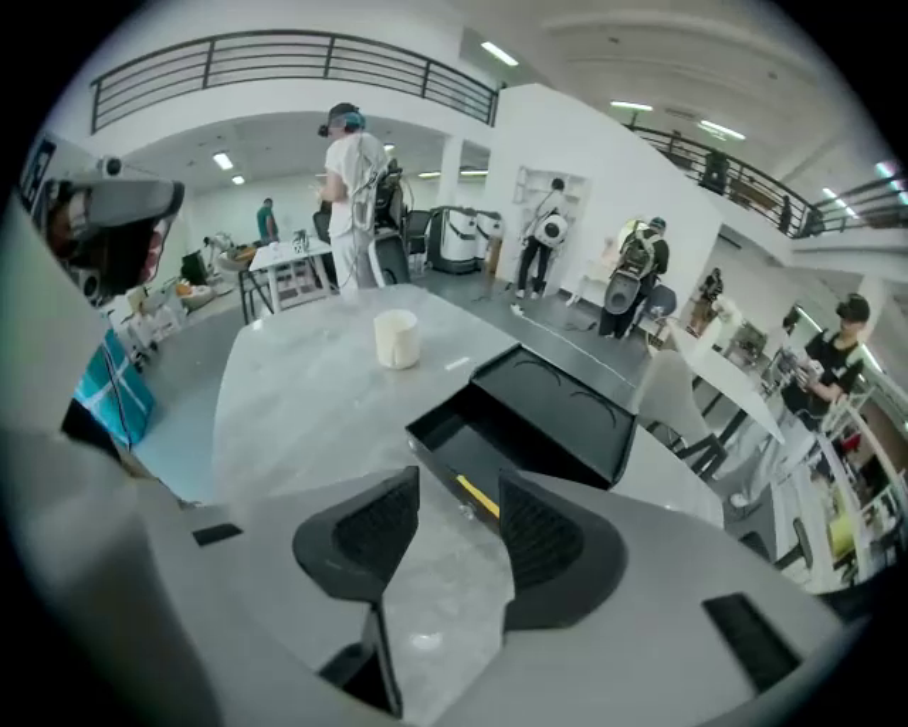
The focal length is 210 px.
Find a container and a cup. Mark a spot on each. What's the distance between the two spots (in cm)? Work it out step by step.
Container: at (562, 419), depth ~ 28.2 cm
Cup: at (396, 341), depth ~ 38.1 cm
Gap in the image plane ~ 28.8 cm
Depth gap = 38.1 - 28.2 = 9.9 cm
Total distance = sqrt(gap in the image plane**2 + depth gap**2) = sqrt(28.8**2 + 9.9**2) = 30.5 cm
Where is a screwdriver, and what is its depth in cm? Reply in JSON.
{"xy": [477, 497], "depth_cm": 19.8}
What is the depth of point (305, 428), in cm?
29.6
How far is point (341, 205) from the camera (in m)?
0.97
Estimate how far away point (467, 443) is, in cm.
31.2
